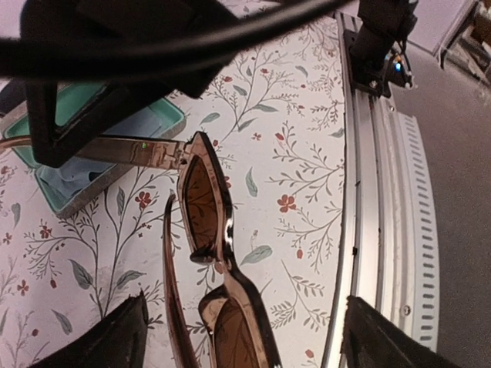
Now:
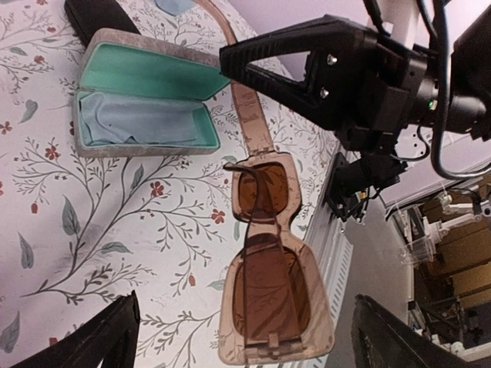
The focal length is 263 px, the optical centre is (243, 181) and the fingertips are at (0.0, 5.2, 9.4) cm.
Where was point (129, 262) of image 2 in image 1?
[147, 284]
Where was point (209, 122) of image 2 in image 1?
[164, 101]
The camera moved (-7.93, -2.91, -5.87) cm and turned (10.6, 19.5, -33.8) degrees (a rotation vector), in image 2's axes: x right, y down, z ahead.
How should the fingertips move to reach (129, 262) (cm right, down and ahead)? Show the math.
Match in image 1: (147, 284)
Lens distortion: significant, but it mostly cancels in the depth
Corrected for the turn = (147, 284) rotated by (-10.6, -19.5, 33.8) degrees = (-64, 248)
Shift in x = -64 - 129 = -193 px
Pixels from centre = -64 - 243 = -307 px
Depth = (focal length · move right - pixels from centre · move ahead) / shift = (263 · (-7.93) - (-307) · (-5.87)) / (-193) = (-2085.59 - 1802.09) / (-193) = -3887.68 / (-193) = 20.1 cm
Right of the camera ≈ -9.7 cm
Down from the camera ≈ 6.9 cm
Offset = (right, down, depth) - fingertips = (-9.7, 6.9, 20.1) - (0.0, 5.2, 9.4) = (-9.7, 1.7, 10.7) cm
If I closed now, would that point be between the fingertips? no
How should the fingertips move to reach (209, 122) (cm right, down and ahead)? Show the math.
Match in image 1: (164, 101)
Lens distortion: small
Corrected for the turn = (164, 101) rotated by (-10.6, -19.5, 33.8) degrees = (118, 83)
Shift in x = 118 - 209 = -91 px
Pixels from centre = 118 - 243 = -125 px
Depth = (focal length · move right - pixels from centre · move ahead) / shift = (263 · (-7.93) - (-125) · (-5.87)) / (-91) = (-2085.59 - 733.75) / (-91) = -2819.34 / (-91) = 31.0 cm
Right of the camera ≈ -4.1 cm
Down from the camera ≈ -7.1 cm
Offset = (right, down, depth) - fingertips = (-4.1, -7.1, 31.0) - (0.0, 5.2, 9.4) = (-4.1, -12.3, 21.6) cm
If I closed now, would that point be between the fingertips? no
